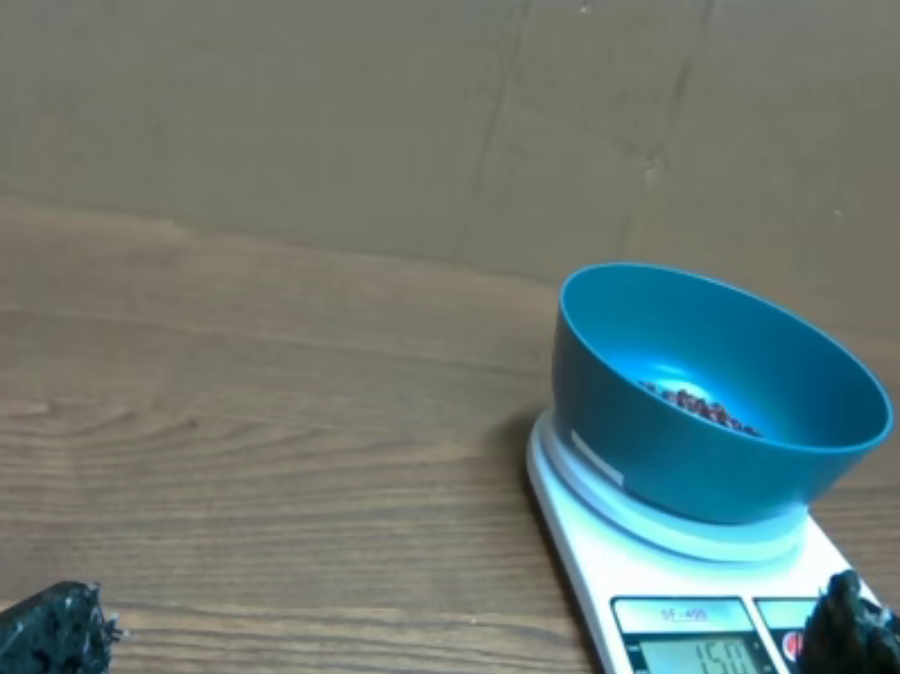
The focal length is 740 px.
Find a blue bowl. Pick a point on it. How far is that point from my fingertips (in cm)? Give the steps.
Where the fingertips would meet: at (458, 627), depth: about 9.5 cm
Blue bowl: at (661, 329), depth: about 44.1 cm
Forward = object depth - fingertip depth = 44.1 - 9.5 = 34.6 cm
Right of the fingertips: about 11.8 cm
Down from the fingertips: about -5.7 cm
Total distance = sqrt(forward^2 + right^2 + down^2) = sqrt(34.6^2 + 11.8^2 + (-5.7)^2) = 37.0 cm
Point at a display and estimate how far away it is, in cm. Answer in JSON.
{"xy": [706, 659], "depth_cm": 30.3}
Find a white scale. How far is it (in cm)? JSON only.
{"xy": [697, 591], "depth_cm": 32.7}
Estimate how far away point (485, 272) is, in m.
0.639
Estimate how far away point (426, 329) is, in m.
0.522
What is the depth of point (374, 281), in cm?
56.7
